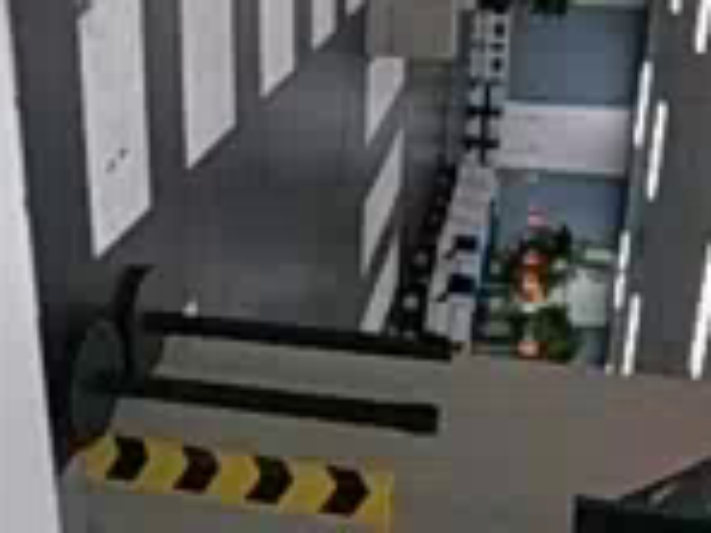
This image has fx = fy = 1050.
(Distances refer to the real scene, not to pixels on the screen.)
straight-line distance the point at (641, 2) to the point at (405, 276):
6350 millimetres
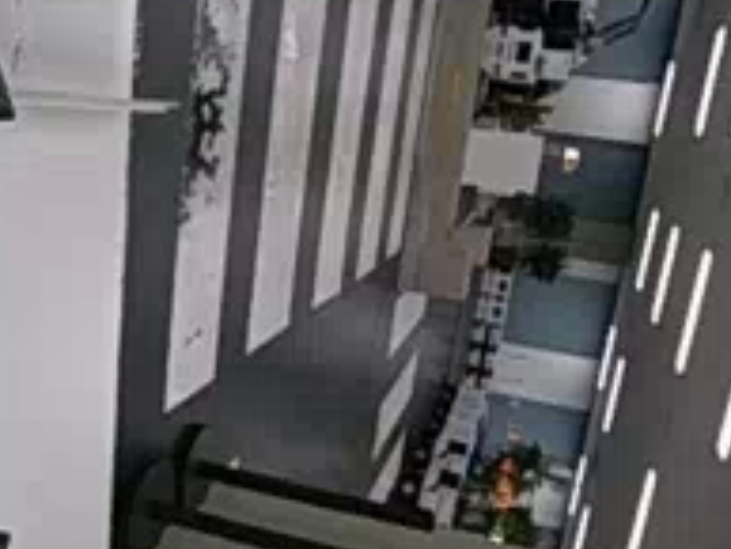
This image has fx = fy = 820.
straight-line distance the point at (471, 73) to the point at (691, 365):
3425 millimetres
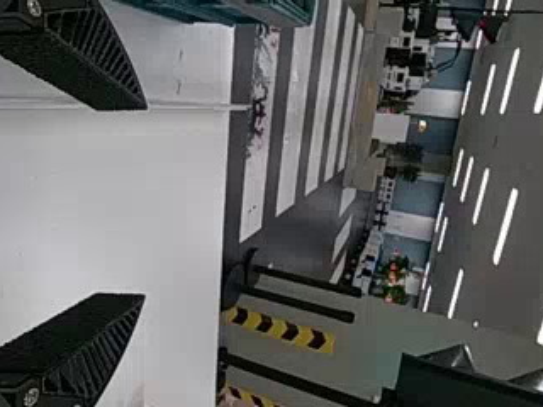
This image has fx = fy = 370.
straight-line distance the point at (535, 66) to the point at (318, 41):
4423 millimetres
